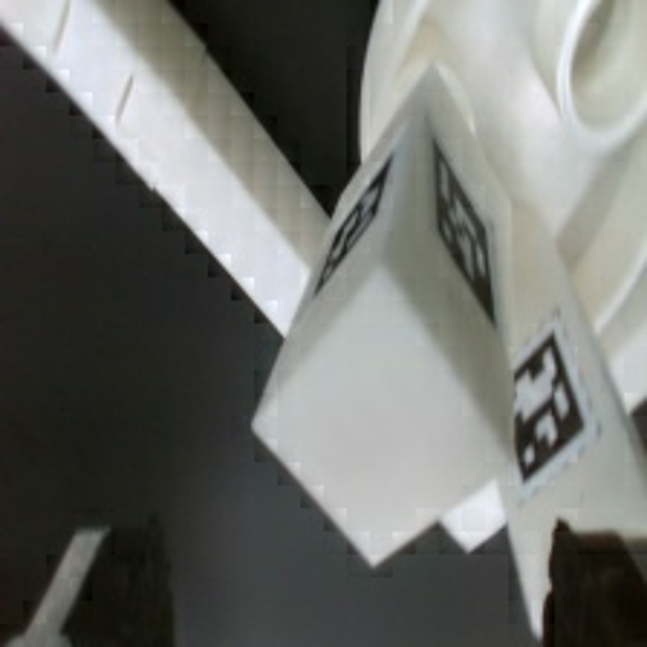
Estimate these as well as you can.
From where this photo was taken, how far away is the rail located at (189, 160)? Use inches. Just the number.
5.7
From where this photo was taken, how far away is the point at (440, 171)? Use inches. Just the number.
3.8
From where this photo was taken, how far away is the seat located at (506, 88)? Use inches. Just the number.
6.1
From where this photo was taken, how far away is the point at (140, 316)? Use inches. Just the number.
8.1
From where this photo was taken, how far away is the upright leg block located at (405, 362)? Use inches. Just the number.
2.9
